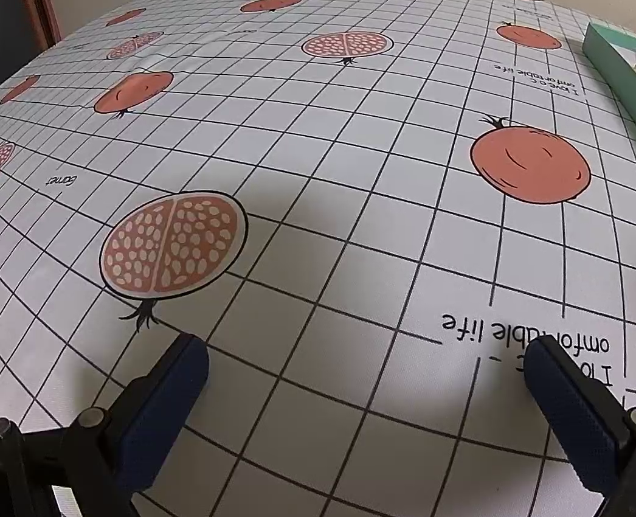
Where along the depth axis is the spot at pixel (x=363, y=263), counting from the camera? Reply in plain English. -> From the look of it, the spot at pixel (x=363, y=263) is 138 millimetres from the camera.
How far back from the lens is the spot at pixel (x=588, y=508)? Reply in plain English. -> The spot at pixel (x=588, y=508) appears at a camera distance of 73 millimetres.
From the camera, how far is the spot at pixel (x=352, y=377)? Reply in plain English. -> Measured from the camera, the spot at pixel (x=352, y=377) is 113 millimetres away.
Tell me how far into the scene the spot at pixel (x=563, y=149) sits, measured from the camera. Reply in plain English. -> The spot at pixel (x=563, y=149) is at a depth of 167 millimetres.
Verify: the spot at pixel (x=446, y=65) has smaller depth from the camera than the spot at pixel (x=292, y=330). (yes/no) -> No
